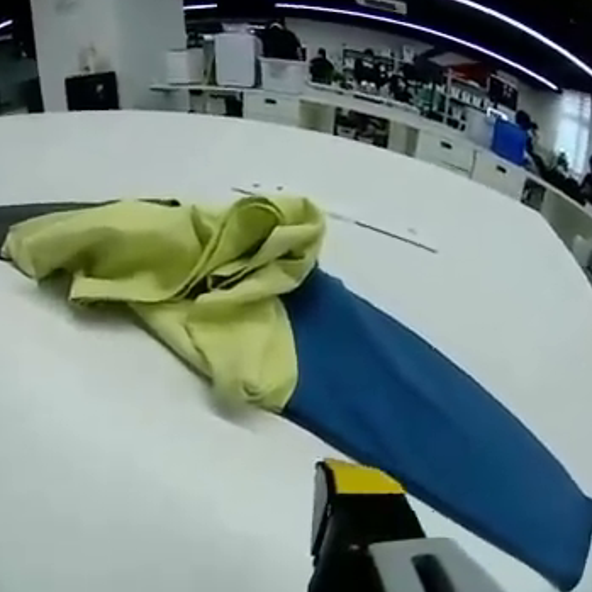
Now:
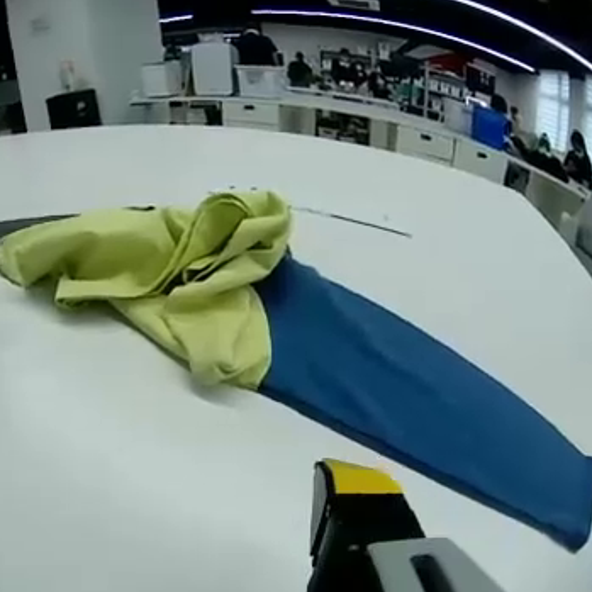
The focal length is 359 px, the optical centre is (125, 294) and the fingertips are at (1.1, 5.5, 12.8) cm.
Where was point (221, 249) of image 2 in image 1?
[250, 256]
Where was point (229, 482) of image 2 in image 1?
[249, 511]
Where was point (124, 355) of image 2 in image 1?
[141, 364]
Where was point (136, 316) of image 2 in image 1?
[156, 322]
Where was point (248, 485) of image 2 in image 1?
[268, 516]
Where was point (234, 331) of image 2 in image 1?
[260, 347]
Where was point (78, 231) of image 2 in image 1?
[99, 225]
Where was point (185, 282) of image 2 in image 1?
[210, 289]
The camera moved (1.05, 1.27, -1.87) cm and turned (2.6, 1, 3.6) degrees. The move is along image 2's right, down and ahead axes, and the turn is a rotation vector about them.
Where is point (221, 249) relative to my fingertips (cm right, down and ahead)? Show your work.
Match in image 1: (250, 256)
Lens distortion: too large to triangulate
Depth by eye ≈ 27.4 cm
Right of the camera ≈ 7.5 cm
Down from the camera ≈ -3.5 cm
From the fingertips = (right, down, depth) - fingertips = (7.5, -3.5, 27.4) - (1.1, 5.5, 12.8) = (6.4, -9.0, 14.6) cm
Would closing now pinch that exact spot? no
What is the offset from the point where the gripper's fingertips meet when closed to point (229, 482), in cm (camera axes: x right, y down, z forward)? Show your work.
Match in image 1: (249, 511)
Lens distortion: too large to triangulate
Depth by eye ≈ 16.0 cm
Right of the camera ≈ 5.3 cm
Down from the camera ≈ 9.6 cm
From the fingertips = (right, down, depth) - fingertips = (5.3, 9.6, 16.0) - (1.1, 5.5, 12.8) = (4.2, 4.1, 3.2) cm
Would closing now pinch that exact spot? no
